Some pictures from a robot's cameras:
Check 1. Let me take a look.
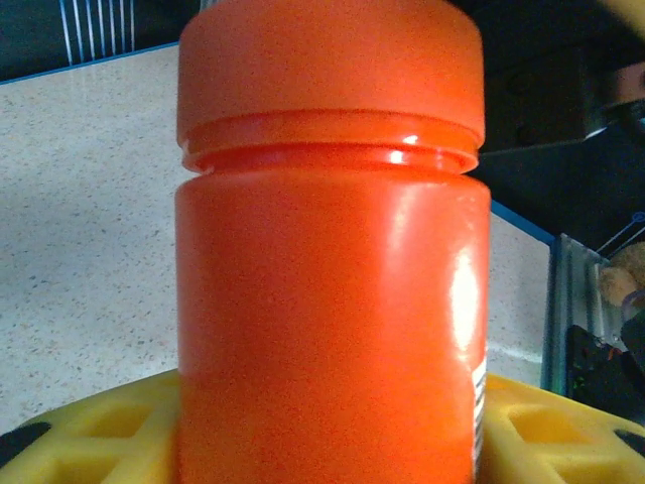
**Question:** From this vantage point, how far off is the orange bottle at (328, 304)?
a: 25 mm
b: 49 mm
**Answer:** b: 49 mm

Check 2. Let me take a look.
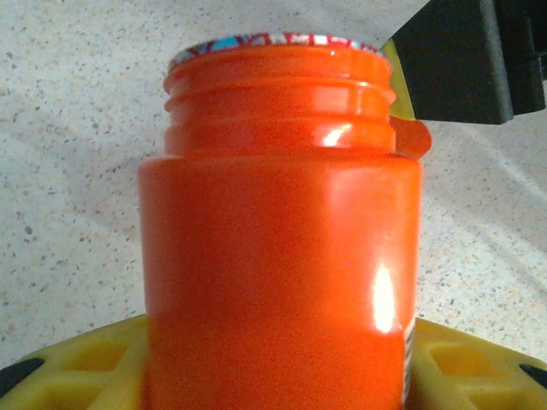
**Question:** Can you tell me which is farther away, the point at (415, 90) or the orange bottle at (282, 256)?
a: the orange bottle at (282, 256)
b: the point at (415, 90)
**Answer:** b: the point at (415, 90)

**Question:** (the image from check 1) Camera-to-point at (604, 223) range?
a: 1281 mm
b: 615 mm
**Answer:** b: 615 mm

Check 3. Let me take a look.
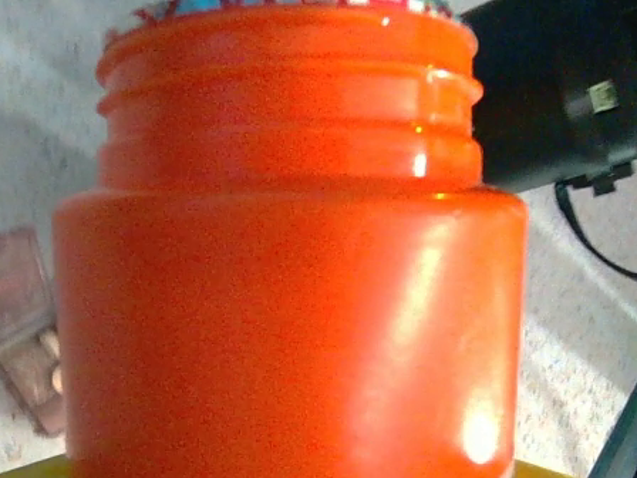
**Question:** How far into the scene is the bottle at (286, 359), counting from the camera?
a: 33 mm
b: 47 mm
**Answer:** b: 47 mm

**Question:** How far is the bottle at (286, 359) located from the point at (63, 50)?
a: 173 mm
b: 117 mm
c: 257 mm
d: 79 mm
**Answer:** c: 257 mm

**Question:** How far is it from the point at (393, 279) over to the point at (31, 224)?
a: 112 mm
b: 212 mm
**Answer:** b: 212 mm

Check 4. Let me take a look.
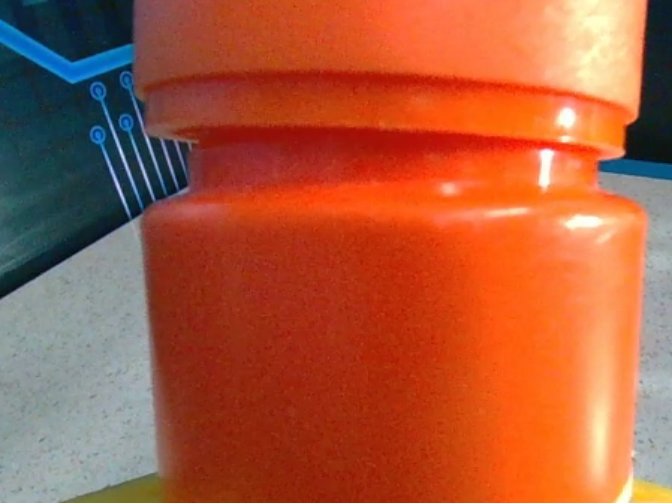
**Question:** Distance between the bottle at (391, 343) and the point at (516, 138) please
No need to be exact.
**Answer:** 20 mm

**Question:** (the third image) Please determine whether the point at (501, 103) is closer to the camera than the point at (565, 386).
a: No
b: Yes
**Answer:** b: Yes

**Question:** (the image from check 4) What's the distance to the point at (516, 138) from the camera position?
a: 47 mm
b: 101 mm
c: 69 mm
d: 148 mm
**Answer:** a: 47 mm

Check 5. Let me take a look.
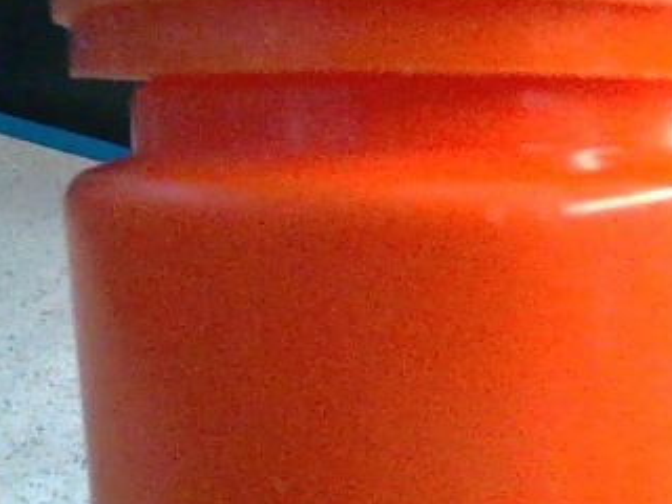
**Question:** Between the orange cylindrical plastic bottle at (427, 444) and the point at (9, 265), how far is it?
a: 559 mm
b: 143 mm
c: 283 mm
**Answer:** a: 559 mm

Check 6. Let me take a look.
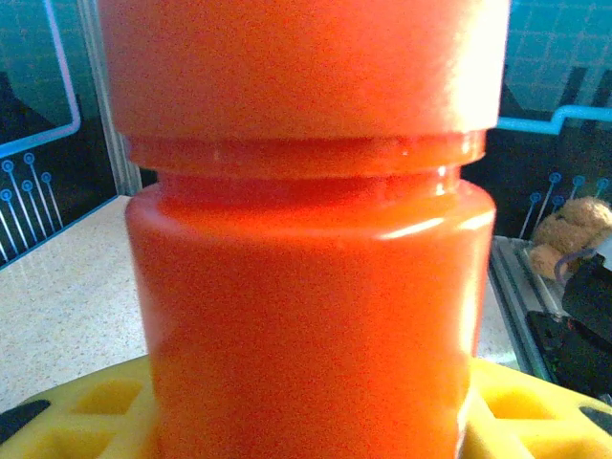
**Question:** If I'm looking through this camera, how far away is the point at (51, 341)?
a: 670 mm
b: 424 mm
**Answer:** b: 424 mm

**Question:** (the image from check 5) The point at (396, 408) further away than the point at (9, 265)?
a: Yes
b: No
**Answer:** b: No

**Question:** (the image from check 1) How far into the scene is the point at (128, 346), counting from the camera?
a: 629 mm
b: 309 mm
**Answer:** b: 309 mm

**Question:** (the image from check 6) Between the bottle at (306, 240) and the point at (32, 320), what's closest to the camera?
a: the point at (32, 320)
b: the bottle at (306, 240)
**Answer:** b: the bottle at (306, 240)

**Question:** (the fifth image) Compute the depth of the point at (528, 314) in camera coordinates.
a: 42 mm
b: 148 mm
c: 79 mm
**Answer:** a: 42 mm

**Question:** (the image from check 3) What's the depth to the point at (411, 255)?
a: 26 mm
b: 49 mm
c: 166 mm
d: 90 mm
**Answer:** b: 49 mm

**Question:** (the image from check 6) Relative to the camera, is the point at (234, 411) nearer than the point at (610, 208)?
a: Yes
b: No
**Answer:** a: Yes

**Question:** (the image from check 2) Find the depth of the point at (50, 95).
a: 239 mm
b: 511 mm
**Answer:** a: 239 mm

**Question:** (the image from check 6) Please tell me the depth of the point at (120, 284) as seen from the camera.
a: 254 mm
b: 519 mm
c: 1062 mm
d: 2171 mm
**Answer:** b: 519 mm

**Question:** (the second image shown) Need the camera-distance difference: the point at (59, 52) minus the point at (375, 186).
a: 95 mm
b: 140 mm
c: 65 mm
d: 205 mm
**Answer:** d: 205 mm

